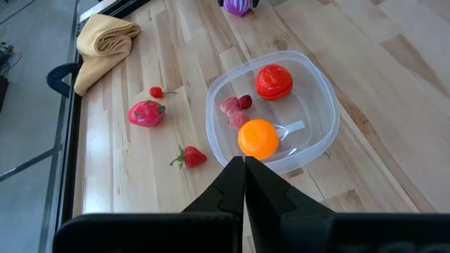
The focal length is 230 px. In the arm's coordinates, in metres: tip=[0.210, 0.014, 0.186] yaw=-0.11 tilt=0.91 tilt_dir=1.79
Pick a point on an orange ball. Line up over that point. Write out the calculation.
Orange ball: pixel (258, 138)
Where the gripper would land: (299, 217)
Error right in the picture ~ -0.031 m
Error up in the picture ~ 0.090 m
Picture right, in the arm's axes = (cos(yaw), sin(yaw)) = (cos(-0.11), sin(-0.11)) = (0.994, -0.110)
Picture up, in the arm's axes = (-sin(yaw), cos(yaw)) = (0.110, 0.994)
Move = error right * picture right + error up * picture up = -0.031 * (0.994, -0.110) + 0.090 * (0.110, 0.994) = (-0.021, 0.093) m
Goal = tip + move = (0.210, 0.014) + (-0.021, 0.093) = (0.189, 0.107) m
Length of the move = sqrt((-0.021)**2 + 0.093**2) = 0.095 m
Lined up already (within 0.02 m)? 0.095 >= 0.02, so no
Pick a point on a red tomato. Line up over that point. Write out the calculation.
Red tomato: pixel (273, 80)
Where the gripper would land: (299, 217)
Error right in the picture ~ -0.003 m
Error up in the picture ~ 0.169 m
Picture right, in the arm's axes = (cos(yaw), sin(yaw)) = (cos(-0.11), sin(-0.11)) = (0.994, -0.110)
Picture up, in the arm's axes = (-sin(yaw), cos(yaw)) = (0.110, 0.994)
Move = error right * picture right + error up * picture up = -0.003 * (0.994, -0.110) + 0.169 * (0.110, 0.994) = (0.016, 0.168) m
Goal = tip + move = (0.210, 0.014) + (0.016, 0.168) = (0.226, 0.182) m
Length of the move = sqrt(0.016**2 + 0.168**2) = 0.169 m
Lined up already (within 0.02 m)? 0.169 >= 0.02, so no
